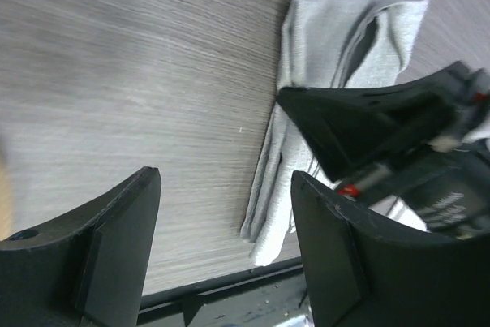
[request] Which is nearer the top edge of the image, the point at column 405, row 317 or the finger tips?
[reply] The finger tips.
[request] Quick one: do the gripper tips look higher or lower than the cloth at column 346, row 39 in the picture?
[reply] Lower.
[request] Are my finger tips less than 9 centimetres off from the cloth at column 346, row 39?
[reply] No.
